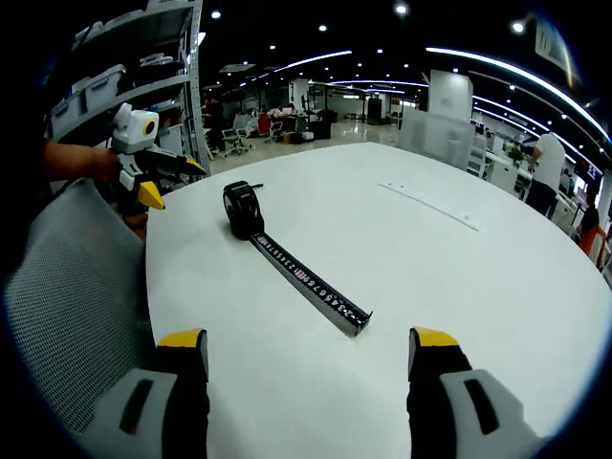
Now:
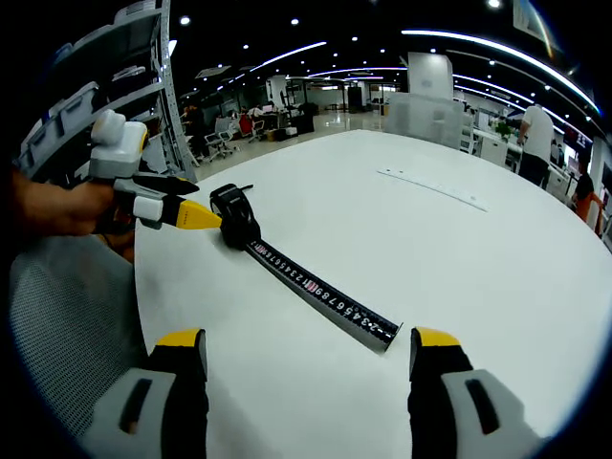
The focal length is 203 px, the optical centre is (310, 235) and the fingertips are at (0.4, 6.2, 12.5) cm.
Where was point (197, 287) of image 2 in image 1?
[202, 268]
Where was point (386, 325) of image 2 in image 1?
[358, 313]
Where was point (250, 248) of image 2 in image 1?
[253, 238]
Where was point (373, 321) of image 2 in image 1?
[348, 308]
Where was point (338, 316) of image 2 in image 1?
[320, 302]
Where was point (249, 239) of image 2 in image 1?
[253, 231]
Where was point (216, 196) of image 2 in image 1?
[229, 190]
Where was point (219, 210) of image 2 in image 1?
[231, 203]
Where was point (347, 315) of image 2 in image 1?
[327, 300]
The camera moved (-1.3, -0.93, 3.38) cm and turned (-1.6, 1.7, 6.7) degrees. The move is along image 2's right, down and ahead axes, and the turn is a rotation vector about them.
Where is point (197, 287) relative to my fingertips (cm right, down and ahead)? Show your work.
Match in image 1: (202, 268)
Lens distortion: too large to triangulate
Depth ~ 23.4 cm
Right of the camera ~ -15.0 cm
Down from the camera ~ 6.9 cm
From the fingertips = (right, down, depth) - fingertips = (-15.0, 6.9, 23.4) - (0.4, 6.2, 12.5) = (-15.4, 0.7, 10.9) cm
If I closed now, would that point be between the fingertips? no
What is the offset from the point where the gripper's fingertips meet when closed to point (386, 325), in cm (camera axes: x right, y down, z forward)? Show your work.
Match in image 1: (358, 313)
Lens distortion: too large to triangulate
Depth ~ 16.1 cm
Right of the camera ~ 6.9 cm
Down from the camera ~ 8.1 cm
From the fingertips = (right, down, depth) - fingertips = (6.9, 8.1, 16.1) - (0.4, 6.2, 12.5) = (6.5, 1.9, 3.6) cm
If I closed now, would that point be between the fingertips? no
